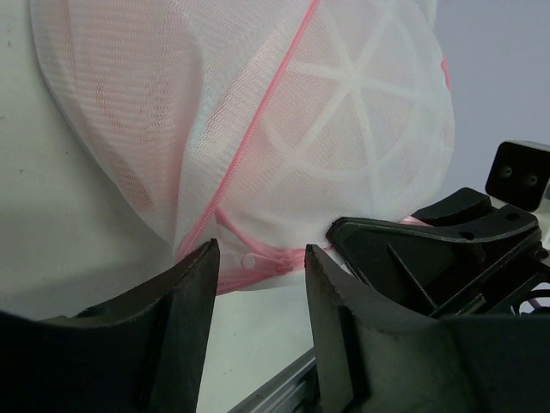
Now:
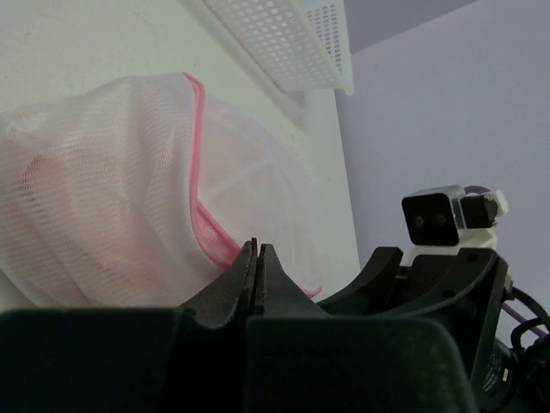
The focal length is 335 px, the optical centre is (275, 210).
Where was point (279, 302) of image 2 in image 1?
on the gripper
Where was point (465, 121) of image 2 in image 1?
[535, 90]
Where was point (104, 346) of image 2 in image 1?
on the gripper
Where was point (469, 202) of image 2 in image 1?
out of view
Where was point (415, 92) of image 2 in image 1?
[486, 44]
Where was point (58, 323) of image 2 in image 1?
on the gripper
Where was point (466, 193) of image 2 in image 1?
out of view
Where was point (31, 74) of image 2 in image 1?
out of view
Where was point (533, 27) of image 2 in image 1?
out of view
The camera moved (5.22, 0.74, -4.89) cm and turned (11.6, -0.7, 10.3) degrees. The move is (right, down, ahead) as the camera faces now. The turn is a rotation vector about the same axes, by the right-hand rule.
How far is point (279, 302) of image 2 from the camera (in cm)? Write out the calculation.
Same point in image 1: it moves with the camera, so can't triangulate
Depth ≈ 8.1 cm
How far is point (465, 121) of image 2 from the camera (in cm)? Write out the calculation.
Same point in image 1: (535, 90)
Lens distortion: small
Corrected for the turn = (535, 90) rotated by (-11.6, 0.7, -10.3) degrees = (507, 120)
Shift in x = 507 − 465 = 42 px
Pixels from centre = 507 − 275 = 232 px
Depth = (focal length × move right − pixels from centre × move ahead) ÷ shift = (335 × 5.22 − 232 × (-4.89)) ÷ 42 = (1748.7 − (-1134.48)) ÷ 42 = 2883.18 ÷ 42 = 68.6 cm
